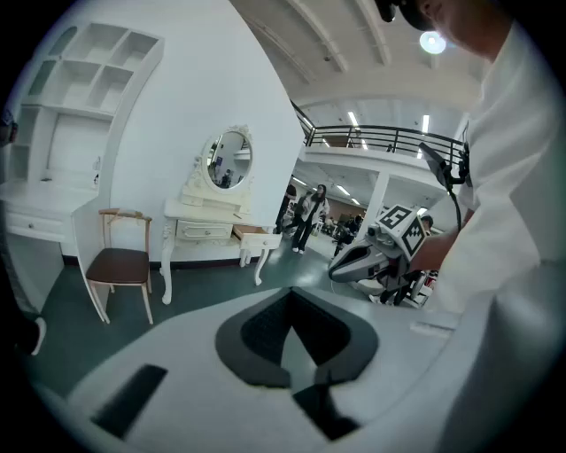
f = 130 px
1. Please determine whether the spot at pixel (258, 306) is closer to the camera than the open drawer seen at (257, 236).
yes
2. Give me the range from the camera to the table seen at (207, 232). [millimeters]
approximately 854 mm
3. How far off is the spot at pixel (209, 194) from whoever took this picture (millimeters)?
approximately 1150 mm
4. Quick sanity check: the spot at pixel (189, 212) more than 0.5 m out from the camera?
yes
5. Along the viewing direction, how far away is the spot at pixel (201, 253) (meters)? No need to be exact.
approximately 1.31 m
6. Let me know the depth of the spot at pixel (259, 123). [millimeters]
approximately 1295 mm
